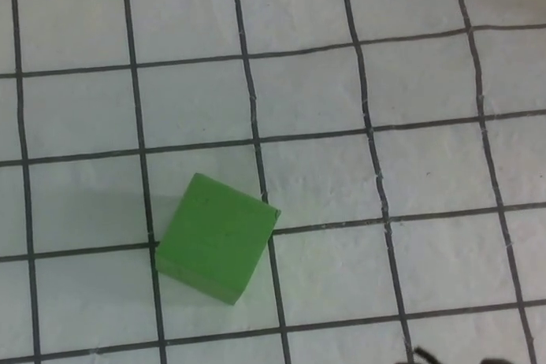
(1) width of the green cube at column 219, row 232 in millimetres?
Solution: 34
